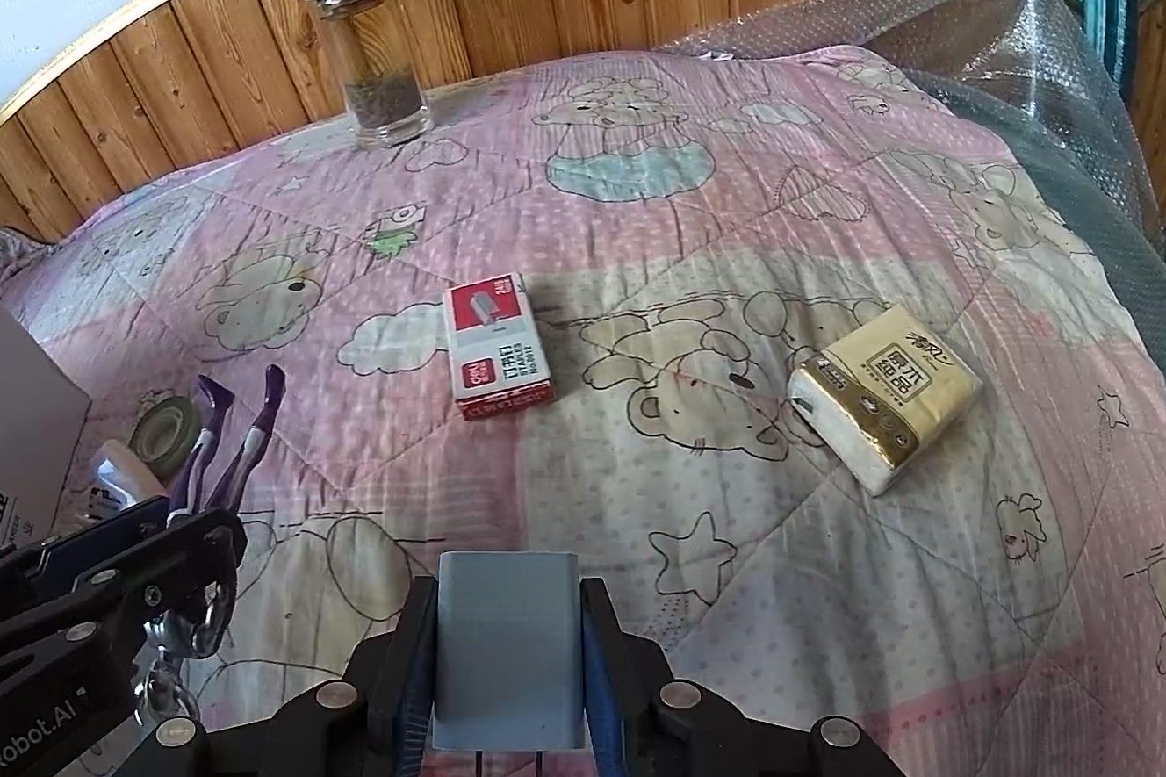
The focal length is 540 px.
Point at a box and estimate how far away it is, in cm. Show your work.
Position in the image: (499, 367)
Endpoints: (448, 357), (538, 334)
Apparent size = √((538 - 448)² + (357 - 334)²) = 93 px
Actual size ≈ 3.8 cm
Distance = focal length × actual size / apparent size = 540 × 3.8 / 93 = 22.1 cm
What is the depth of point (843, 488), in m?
0.168
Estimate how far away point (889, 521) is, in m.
0.157
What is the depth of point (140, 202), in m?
0.482
